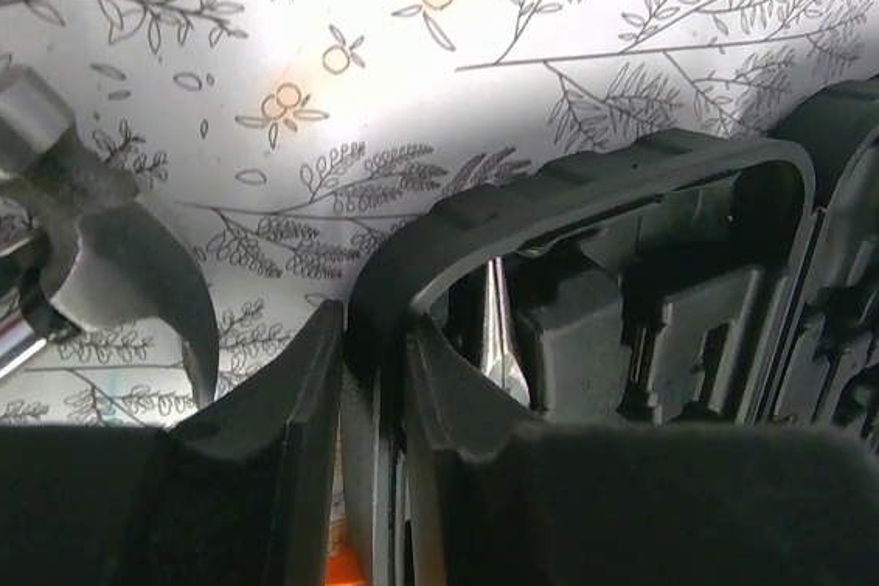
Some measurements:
**Would you say the hammer is less than 1 inch from the gripper's fingertips?**
no

